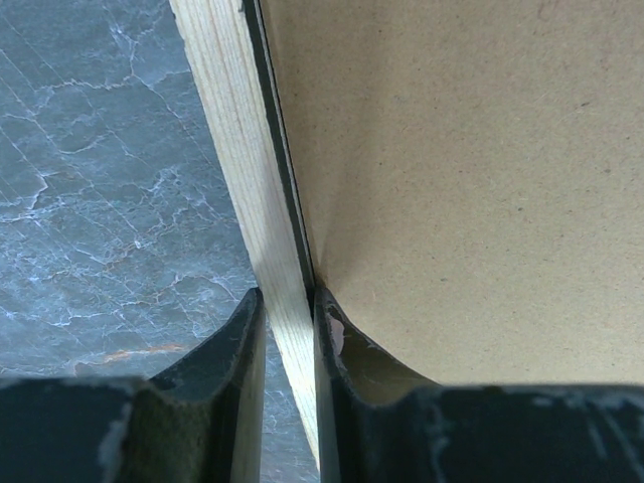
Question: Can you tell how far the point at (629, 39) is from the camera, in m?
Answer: 0.099 metres

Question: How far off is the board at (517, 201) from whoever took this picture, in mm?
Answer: 129 millimetres

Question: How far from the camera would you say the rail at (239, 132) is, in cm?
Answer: 11.3 centimetres

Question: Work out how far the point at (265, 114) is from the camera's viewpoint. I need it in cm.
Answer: 11.0 centimetres

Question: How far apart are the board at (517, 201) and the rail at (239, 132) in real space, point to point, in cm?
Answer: 8.1 centimetres

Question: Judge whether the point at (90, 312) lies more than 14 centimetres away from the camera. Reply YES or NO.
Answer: YES

